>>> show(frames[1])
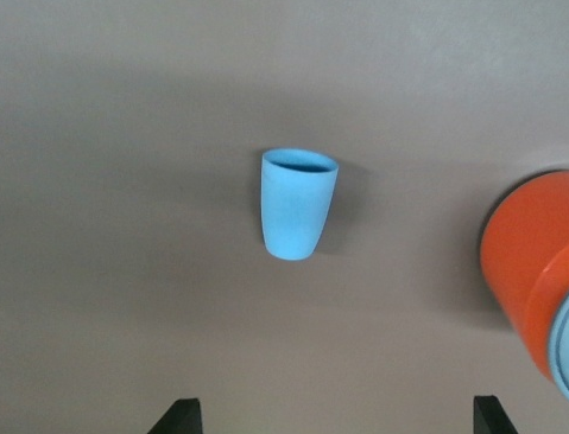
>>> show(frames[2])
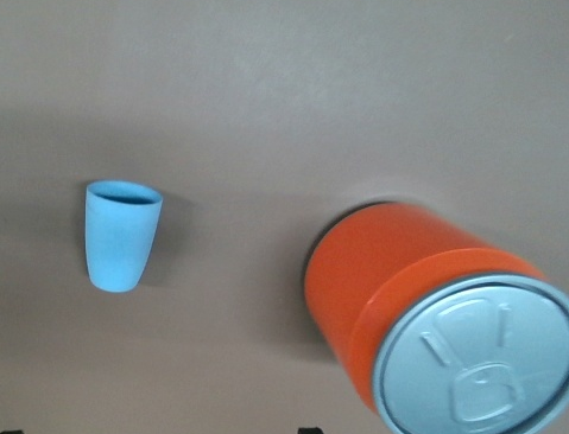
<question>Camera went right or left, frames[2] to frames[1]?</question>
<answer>Left</answer>
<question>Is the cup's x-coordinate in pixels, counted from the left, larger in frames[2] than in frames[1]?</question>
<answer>No</answer>
